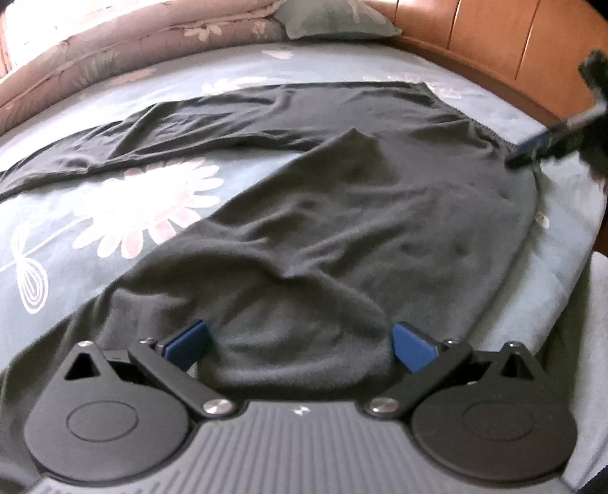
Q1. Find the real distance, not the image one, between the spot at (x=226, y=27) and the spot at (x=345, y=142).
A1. 80.0 centimetres

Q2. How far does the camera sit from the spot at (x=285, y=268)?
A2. 17.0 centimetres

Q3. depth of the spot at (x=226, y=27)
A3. 65.9 centimetres

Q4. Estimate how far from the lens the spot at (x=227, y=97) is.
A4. 35.5 centimetres

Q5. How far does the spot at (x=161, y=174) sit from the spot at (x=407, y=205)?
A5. 22.6 centimetres

